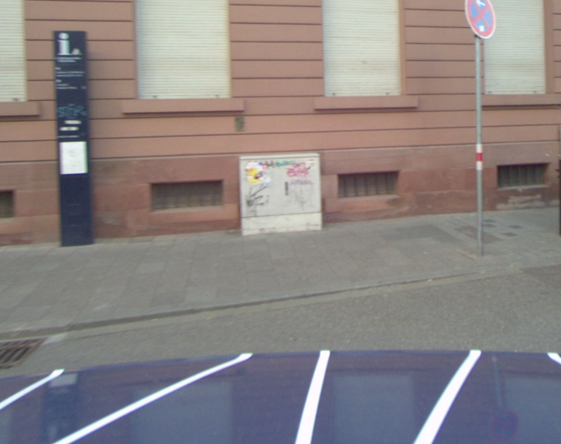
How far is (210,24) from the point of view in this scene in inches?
247

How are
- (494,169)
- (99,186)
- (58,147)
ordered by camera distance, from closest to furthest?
(58,147)
(99,186)
(494,169)

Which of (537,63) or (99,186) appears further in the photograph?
(537,63)

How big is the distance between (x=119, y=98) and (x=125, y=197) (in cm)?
137

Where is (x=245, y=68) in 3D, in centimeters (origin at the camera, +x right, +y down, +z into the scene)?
(-49, -219, 619)

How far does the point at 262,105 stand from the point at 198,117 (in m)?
0.93

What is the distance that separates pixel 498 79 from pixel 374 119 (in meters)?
2.41

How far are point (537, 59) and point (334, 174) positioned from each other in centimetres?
412

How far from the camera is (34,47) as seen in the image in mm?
5897

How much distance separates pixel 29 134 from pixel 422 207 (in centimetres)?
567

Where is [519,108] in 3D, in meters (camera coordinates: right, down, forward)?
(3.93, -1.81, 6.71)

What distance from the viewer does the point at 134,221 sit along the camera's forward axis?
6487 mm

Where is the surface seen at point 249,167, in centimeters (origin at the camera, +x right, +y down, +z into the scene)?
(-41, -79, 645)

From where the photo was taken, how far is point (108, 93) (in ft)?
20.1

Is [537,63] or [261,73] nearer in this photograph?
[261,73]

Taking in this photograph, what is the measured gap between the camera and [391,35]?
6.51 metres

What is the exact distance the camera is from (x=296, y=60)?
246 inches

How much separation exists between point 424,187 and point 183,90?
3.94 meters

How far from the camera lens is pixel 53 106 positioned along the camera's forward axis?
585cm

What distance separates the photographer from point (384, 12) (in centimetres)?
639

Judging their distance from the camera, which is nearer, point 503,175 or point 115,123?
point 115,123

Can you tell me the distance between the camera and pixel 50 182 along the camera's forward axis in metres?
6.26

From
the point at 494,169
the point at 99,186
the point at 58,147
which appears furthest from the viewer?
the point at 494,169
